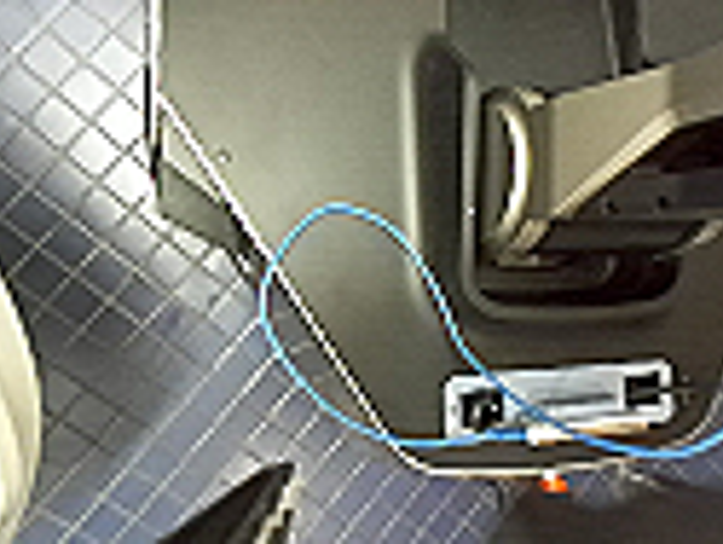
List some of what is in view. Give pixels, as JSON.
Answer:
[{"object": "thin blue cable", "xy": [303, 379]}]

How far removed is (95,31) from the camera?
0.623m

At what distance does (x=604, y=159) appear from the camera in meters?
0.286

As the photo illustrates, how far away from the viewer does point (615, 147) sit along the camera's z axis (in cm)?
27.9

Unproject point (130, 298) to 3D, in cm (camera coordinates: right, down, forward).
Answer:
(-29.5, 3.4, 65.8)

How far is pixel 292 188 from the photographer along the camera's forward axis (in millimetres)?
385

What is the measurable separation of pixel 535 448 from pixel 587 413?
0.166ft

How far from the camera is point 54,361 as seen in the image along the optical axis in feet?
2.105

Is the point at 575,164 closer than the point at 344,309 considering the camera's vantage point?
Yes

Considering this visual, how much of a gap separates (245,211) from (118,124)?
0.368 metres

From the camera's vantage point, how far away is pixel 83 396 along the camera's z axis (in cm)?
65.5

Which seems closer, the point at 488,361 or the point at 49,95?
the point at 488,361

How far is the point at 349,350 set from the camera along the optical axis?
39.1cm

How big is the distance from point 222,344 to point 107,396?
15.9 centimetres

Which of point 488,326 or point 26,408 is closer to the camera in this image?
point 26,408

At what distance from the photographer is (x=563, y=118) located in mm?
310

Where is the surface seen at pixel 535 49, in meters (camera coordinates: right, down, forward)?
(0.160, -0.205, 0.483)

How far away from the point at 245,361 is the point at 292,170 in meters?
0.390
